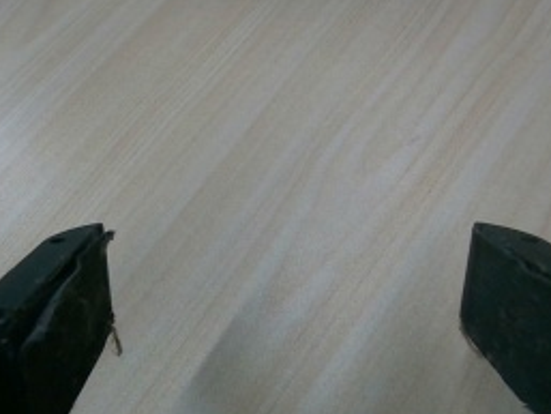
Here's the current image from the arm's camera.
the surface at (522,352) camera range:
0.082 meters.
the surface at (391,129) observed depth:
0.151 meters.
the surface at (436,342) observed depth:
0.118 meters.
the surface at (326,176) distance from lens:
0.147 meters.
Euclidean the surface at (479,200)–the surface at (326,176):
0.044 meters.
